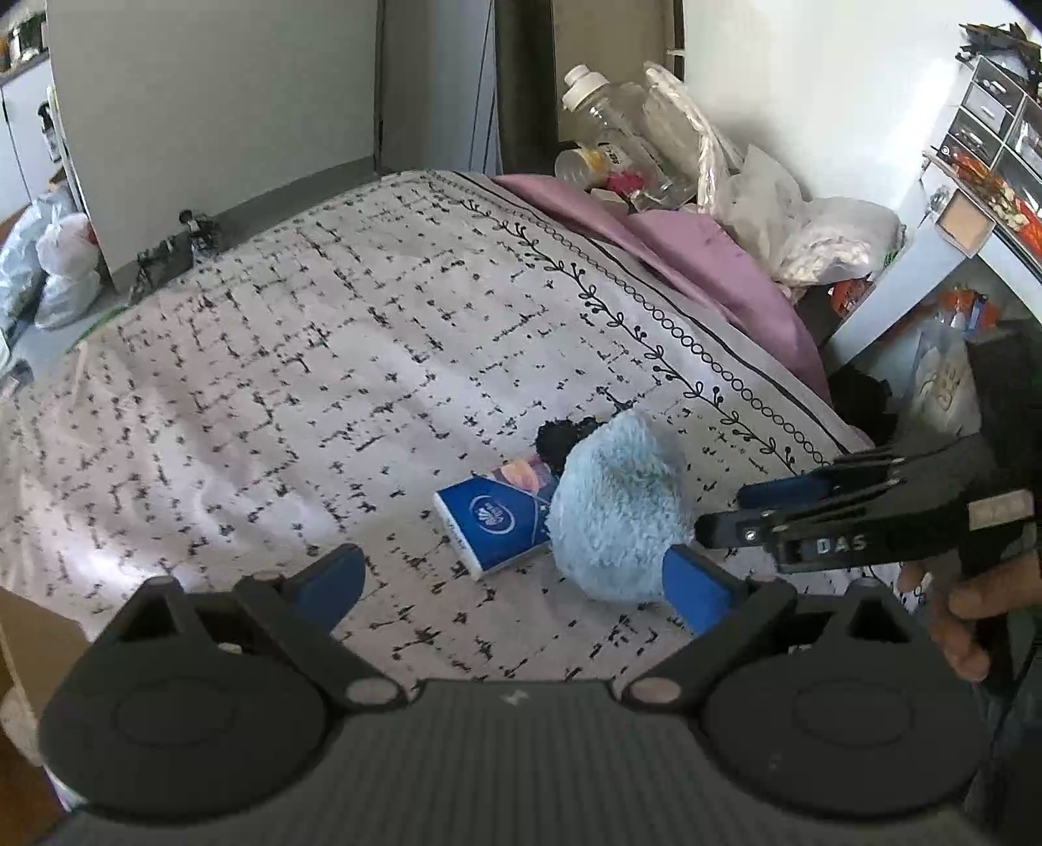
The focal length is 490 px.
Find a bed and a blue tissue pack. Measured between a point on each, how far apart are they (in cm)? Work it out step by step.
Bed: at (273, 339), depth ≈ 33.5 cm
Blue tissue pack: at (497, 520), depth ≈ 25.3 cm
Gap across the image ≈ 21.2 cm
Depth gap = 33.5 - 25.3 = 8.2 cm
Total distance = sqrt(gap across the image^2 + depth gap^2) = sqrt(21.2^2 + 8.2^2) = 22.7 cm
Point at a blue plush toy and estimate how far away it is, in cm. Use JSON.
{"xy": [616, 501], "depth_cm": 21.5}
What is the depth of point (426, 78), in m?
1.05
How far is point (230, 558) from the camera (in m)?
0.24
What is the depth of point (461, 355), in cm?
34.2
